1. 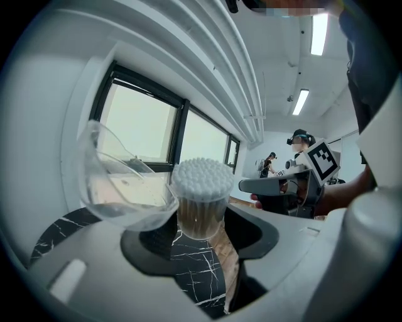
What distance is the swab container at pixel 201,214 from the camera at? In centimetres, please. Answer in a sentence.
Its depth is about 8.3 centimetres.

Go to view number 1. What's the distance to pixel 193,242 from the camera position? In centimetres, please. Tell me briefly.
36.3 centimetres from the camera.

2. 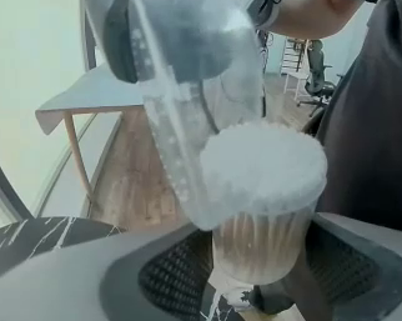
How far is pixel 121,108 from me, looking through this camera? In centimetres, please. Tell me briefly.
Roughly 90.0 centimetres from the viewpoint.

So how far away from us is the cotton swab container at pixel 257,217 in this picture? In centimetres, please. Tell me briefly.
Somewhere near 6.2 centimetres.

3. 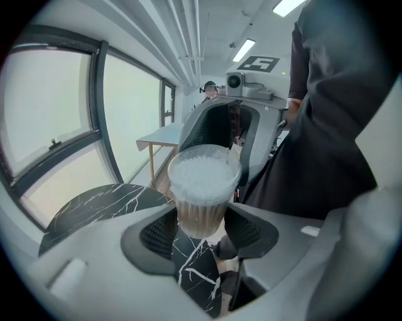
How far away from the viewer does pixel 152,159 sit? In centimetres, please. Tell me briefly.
Maybe 119.9 centimetres.

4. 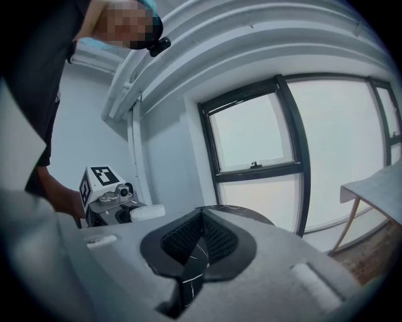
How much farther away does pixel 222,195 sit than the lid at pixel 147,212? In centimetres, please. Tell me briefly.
Roughly 97.2 centimetres.

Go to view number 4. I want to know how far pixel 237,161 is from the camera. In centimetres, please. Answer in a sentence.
The camera is 100.3 centimetres from pixel 237,161.

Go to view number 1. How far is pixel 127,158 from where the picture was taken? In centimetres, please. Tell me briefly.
Around 77.5 centimetres.

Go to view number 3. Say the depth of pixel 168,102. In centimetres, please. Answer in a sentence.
It's roughly 242.5 centimetres from the lens.

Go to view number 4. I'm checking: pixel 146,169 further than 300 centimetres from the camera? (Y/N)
N

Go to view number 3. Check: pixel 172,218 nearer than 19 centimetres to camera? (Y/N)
Y

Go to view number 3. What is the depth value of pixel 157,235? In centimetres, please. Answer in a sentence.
It's about 6.6 centimetres away.

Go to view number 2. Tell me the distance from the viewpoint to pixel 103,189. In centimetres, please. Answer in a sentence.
The camera is 152.2 centimetres from pixel 103,189.

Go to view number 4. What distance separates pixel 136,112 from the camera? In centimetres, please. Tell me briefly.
Around 96.8 centimetres.

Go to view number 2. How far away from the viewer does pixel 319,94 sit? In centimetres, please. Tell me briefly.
About 224.8 centimetres.

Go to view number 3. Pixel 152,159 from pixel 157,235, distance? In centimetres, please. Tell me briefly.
Close to 128.8 centimetres.

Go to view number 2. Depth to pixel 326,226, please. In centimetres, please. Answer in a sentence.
Its depth is about 6.6 centimetres.

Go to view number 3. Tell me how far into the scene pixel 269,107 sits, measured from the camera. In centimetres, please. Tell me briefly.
Maybe 8.8 centimetres.

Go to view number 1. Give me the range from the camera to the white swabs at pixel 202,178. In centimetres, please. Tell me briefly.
8.6 centimetres from the camera.

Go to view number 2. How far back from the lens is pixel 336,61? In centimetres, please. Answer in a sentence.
That's 236.9 centimetres.

